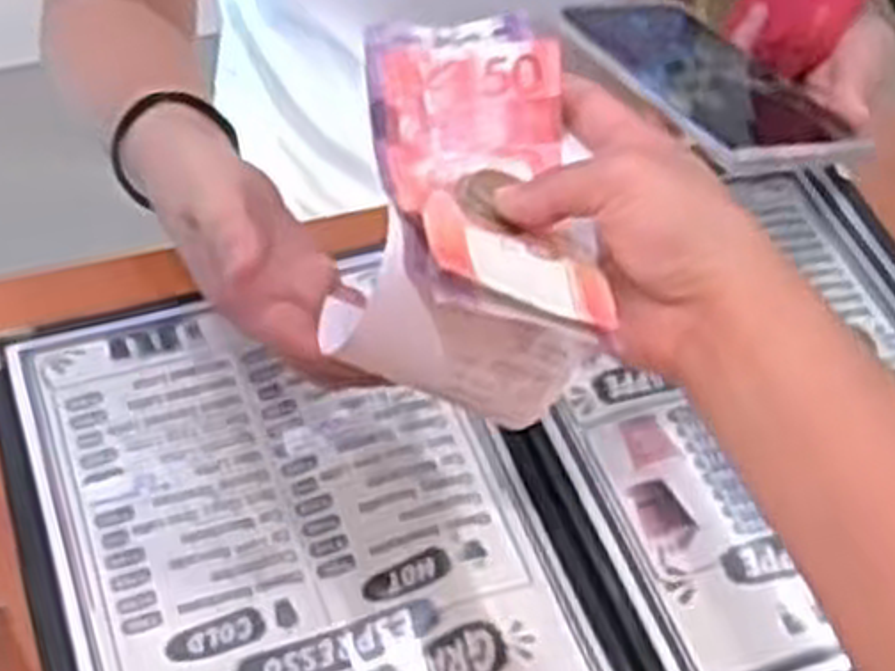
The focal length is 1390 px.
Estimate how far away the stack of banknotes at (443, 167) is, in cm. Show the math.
Edge pixels: (502, 17), (569, 327)
True size ≈ 11.2 cm
Size in the image = √((569 - 502)² + (327 - 17)²) = 317 px
Distance = focal length × true size / size in the image = 1390 × 11.2 / 317 = 49.1 cm
